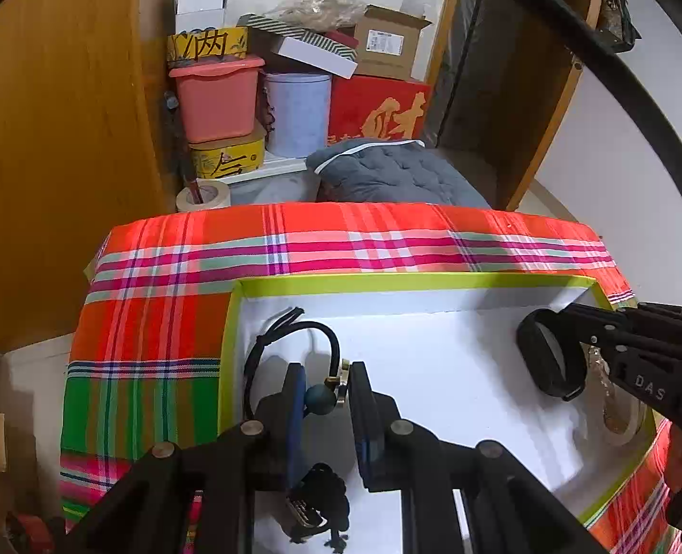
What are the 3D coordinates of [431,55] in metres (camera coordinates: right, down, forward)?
(0.368, -0.893, 0.889)

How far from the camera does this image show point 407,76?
0.821 meters

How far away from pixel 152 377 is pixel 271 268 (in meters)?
0.094

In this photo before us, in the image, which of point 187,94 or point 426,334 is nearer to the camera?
point 426,334

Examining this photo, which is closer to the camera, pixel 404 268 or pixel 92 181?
pixel 404 268

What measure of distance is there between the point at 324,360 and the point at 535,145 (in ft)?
3.984

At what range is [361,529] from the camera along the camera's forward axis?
9.0cm

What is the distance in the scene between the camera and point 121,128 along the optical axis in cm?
31.6

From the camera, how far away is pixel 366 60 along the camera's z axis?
28.23 inches

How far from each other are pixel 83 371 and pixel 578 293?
35.8 centimetres

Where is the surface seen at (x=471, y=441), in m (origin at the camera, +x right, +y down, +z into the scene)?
(0.068, 0.082, 0.122)

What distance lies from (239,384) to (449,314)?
12.4 centimetres

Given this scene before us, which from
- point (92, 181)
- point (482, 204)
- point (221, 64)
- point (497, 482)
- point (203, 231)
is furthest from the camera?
point (482, 204)

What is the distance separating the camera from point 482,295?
168 millimetres

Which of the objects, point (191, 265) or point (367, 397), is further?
point (191, 265)

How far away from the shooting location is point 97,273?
15.4 cm

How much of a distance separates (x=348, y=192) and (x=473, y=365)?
0.573m

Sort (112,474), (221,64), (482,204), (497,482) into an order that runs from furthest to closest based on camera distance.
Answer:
(482,204), (221,64), (112,474), (497,482)

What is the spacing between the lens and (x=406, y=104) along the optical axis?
0.896 m

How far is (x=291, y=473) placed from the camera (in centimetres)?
6.4

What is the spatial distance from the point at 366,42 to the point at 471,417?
3.102 ft

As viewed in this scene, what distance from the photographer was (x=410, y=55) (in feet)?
2.477

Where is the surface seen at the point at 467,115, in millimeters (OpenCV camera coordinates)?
(791, -1010, 1505)
